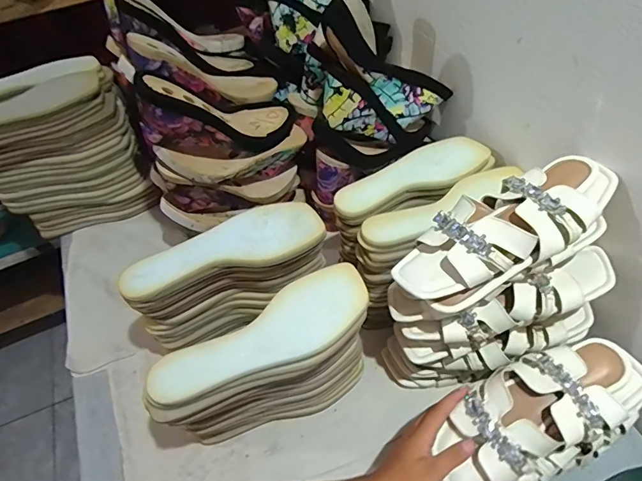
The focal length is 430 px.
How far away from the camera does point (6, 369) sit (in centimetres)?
136.9

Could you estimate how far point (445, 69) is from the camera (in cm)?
66.5

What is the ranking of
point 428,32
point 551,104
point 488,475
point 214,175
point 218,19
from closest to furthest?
point 488,475, point 551,104, point 214,175, point 428,32, point 218,19

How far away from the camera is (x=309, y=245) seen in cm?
52.0

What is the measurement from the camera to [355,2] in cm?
61.1

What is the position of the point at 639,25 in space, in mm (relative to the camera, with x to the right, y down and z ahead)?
(285, -193, 383)

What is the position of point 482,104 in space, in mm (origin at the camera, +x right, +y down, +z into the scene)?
(234, -198, 621)

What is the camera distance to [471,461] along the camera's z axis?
44.6 centimetres

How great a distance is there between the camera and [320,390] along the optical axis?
537 mm

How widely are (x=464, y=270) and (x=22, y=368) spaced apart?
1.485 m

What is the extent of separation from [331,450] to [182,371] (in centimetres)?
24.7

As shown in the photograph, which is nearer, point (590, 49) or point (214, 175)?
point (590, 49)

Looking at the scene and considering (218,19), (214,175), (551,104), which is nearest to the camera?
(551,104)

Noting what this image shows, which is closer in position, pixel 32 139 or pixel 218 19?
pixel 32 139

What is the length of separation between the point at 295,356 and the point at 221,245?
0.543 ft

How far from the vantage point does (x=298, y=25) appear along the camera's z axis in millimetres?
709

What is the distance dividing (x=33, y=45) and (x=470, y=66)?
830mm

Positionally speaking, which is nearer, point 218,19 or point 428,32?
point 428,32

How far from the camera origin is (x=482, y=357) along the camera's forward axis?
21.25 inches

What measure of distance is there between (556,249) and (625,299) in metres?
0.161

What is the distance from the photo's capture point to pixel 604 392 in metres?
0.447

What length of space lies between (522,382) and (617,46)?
35.4 centimetres

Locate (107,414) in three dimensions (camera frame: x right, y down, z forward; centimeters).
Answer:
(-29.8, 24.4, 59.7)
